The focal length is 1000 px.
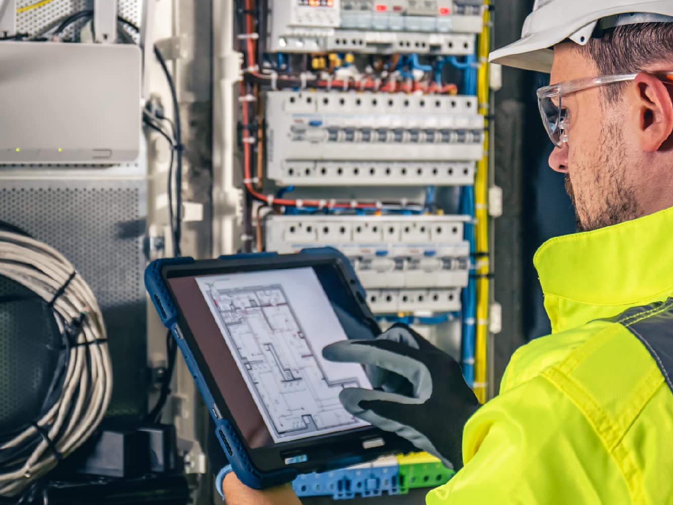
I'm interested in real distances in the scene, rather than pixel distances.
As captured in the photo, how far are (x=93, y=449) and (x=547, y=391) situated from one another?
5.02 ft

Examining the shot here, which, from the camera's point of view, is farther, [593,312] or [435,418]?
[435,418]

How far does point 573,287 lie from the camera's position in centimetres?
121

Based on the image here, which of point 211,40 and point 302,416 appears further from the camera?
point 211,40

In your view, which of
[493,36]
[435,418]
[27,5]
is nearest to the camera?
[435,418]

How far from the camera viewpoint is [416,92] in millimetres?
2500

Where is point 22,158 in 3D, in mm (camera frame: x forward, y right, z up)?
(2119, -679, 203)

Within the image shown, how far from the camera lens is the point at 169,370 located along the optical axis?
2.33m

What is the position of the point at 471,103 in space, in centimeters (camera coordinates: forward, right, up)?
(251, 34, 37)

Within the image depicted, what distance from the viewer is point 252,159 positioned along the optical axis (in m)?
2.40

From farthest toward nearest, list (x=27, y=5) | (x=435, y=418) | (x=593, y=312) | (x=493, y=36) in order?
(x=493, y=36) > (x=27, y=5) > (x=435, y=418) > (x=593, y=312)

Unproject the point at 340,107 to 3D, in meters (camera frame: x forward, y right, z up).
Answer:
(2.39, 0.01, 0.35)

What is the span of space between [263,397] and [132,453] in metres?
0.60

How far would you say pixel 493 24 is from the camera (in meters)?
2.63

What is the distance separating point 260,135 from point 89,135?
17.1 inches

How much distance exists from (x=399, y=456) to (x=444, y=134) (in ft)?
2.62

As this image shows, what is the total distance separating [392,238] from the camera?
246 cm

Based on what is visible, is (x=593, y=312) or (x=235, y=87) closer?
(x=593, y=312)

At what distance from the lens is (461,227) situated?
2.53 meters

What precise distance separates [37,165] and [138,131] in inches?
10.0

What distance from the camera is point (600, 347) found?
3.02 feet

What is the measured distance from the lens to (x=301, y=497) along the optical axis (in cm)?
242

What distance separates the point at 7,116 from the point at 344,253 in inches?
33.4
